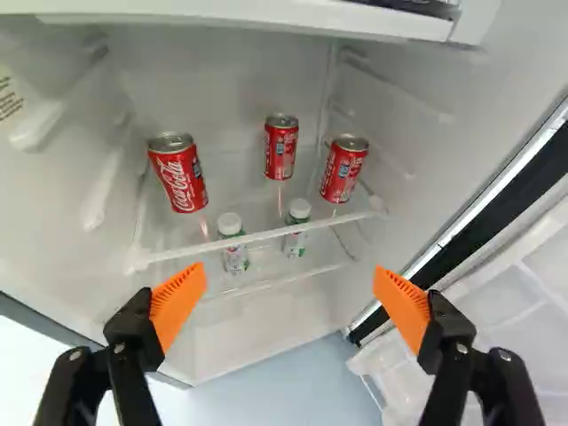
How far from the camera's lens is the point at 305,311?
24.53 inches

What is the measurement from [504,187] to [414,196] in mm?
106

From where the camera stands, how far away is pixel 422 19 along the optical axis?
0.574 feet

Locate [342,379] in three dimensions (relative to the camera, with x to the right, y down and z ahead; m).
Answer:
(0.125, 0.395, 0.530)

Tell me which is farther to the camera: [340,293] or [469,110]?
[340,293]

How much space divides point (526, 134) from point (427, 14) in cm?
14.4

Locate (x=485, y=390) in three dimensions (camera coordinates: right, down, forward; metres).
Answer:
(0.093, 0.080, 0.098)

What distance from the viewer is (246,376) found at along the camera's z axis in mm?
513

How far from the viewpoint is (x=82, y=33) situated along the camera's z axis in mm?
224

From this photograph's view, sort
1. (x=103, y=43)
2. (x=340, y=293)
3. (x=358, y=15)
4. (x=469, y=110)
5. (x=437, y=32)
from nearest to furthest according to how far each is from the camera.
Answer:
(x=358, y=15), (x=437, y=32), (x=469, y=110), (x=103, y=43), (x=340, y=293)

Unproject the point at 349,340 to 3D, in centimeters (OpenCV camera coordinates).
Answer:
(16.2, 33.7, 60.3)

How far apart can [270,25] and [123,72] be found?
0.319m

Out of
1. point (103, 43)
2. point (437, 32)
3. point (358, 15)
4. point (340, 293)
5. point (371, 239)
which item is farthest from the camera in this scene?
point (340, 293)

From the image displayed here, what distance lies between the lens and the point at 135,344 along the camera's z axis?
0.340 feet

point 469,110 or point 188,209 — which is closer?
point 469,110

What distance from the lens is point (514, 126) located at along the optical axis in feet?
0.652

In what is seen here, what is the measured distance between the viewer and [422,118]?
0.929 ft

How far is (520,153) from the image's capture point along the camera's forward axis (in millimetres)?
208

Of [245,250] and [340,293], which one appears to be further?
[340,293]

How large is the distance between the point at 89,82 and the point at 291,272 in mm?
439

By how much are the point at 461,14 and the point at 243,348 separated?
0.686 meters

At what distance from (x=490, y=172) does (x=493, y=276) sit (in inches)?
4.44

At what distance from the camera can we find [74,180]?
0.184 m
